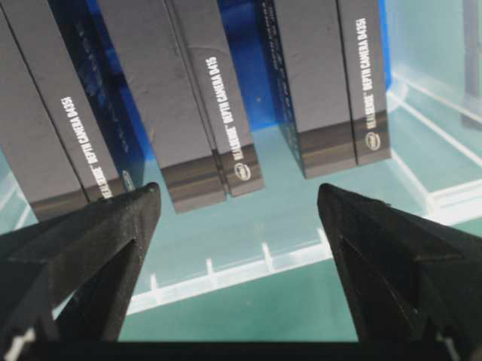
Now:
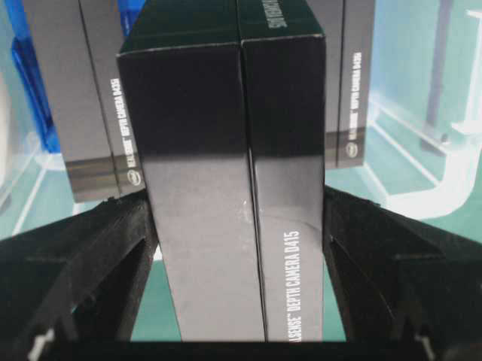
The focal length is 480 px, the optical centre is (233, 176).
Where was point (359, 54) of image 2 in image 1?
[363, 20]
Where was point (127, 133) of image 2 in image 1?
[94, 159]
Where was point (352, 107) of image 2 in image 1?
[365, 88]
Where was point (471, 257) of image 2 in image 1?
on the gripper
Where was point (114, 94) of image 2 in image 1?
[69, 116]
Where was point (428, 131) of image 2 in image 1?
[469, 104]
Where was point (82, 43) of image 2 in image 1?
[18, 61]
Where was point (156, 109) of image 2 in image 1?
out of view
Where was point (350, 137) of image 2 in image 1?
[368, 125]
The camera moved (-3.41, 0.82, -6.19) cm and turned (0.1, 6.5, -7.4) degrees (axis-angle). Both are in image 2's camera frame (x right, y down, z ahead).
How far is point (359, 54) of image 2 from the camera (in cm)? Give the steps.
Same point in image 1: (363, 20)
Lens distortion: small
Corrected for the turn = (363, 20) rotated by (-0.1, -6.5, 7.4) degrees = (324, 39)
Shift in x = 324 − 359 = -35 px
Pixels from centre = 324 − 233 = 91 px
Depth = (focal length × move right − pixels from centre × move ahead) ÷ shift = (480 × (-3.41) − 91 × (-6.19)) ÷ (-35) = (-1636.8 − (-563.29)) ÷ (-35) = -1073.51 ÷ (-35) = 30.7 cm
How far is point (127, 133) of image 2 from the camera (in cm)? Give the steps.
Same point in image 1: (94, 159)
Lens distortion: small
Corrected for the turn = (94, 159) rotated by (-0.1, -6.5, 7.4) degrees = (36, 137)
Shift in x = 36 − 127 = -91 px
Pixels from centre = 36 − 233 = -197 px
Depth = (focal length × move right − pixels from centre × move ahead) ÷ shift = (480 × (-3.41) − (-197) × (-6.19)) ÷ (-91) = (-1636.8 − 1219.43) ÷ (-91) = -2856.23 ÷ (-91) = 31.4 cm
